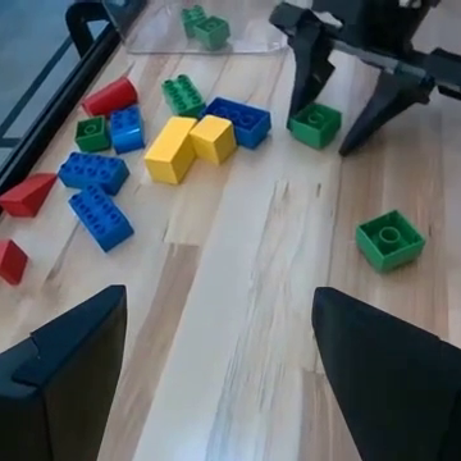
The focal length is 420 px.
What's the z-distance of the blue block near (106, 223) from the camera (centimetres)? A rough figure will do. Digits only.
36
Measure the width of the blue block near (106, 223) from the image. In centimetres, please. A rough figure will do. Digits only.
3
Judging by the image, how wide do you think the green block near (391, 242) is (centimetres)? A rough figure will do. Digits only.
4
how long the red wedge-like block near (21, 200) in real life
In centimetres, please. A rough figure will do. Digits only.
6
